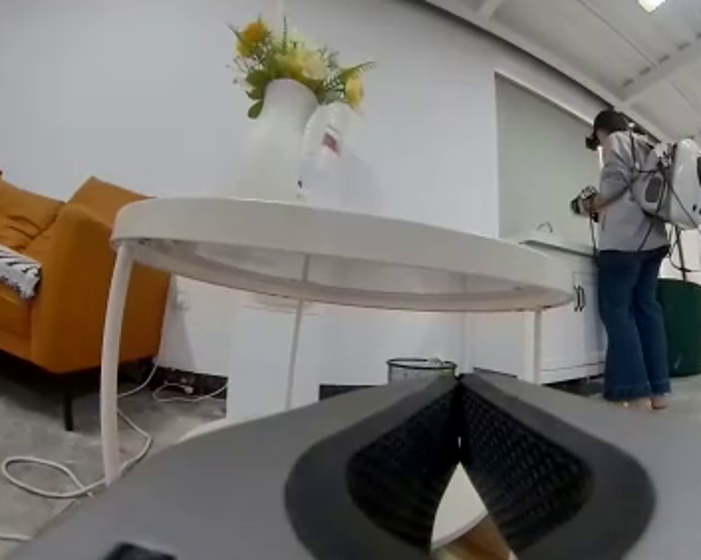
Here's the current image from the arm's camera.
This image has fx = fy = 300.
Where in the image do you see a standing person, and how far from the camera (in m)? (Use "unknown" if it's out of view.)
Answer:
(632, 261), 1.0m
